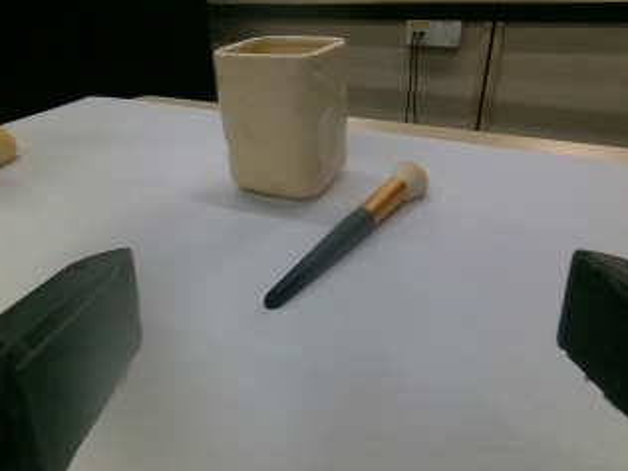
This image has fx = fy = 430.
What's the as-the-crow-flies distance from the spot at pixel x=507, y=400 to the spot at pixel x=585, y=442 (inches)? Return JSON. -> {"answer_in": 1}
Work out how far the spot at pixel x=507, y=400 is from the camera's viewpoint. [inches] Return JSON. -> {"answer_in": 7}
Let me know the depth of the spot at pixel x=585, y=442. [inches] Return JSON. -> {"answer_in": 6}
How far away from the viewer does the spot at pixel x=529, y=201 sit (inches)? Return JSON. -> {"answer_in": 13}
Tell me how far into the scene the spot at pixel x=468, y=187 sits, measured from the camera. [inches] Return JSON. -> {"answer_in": 14}
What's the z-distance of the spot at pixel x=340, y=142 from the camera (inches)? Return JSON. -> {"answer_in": 14}
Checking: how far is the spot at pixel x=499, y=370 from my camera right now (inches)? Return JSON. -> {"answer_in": 8}
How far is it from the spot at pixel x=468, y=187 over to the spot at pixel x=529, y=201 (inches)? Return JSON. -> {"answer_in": 2}
